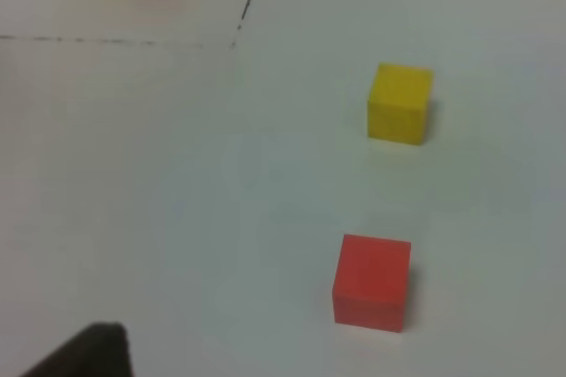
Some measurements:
Does the yellow cube at (398, 104) appear on the right-hand side relative to the gripper? -> Yes
What advance is still needed to bring the fingertips level with the yellow cube at (398, 104), in cm? Round it. -> Approximately 33 centimetres.
